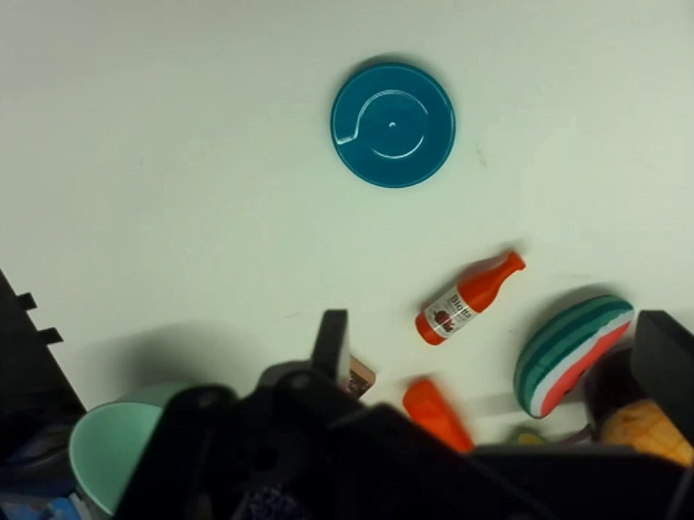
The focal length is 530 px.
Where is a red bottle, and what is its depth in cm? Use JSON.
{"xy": [468, 300], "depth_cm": 45.1}
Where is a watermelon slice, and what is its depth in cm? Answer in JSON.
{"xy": [569, 354], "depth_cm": 45.0}
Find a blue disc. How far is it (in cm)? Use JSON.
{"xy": [393, 126], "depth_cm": 42.8}
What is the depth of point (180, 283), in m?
0.52
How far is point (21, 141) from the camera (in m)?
0.48
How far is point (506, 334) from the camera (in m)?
0.49
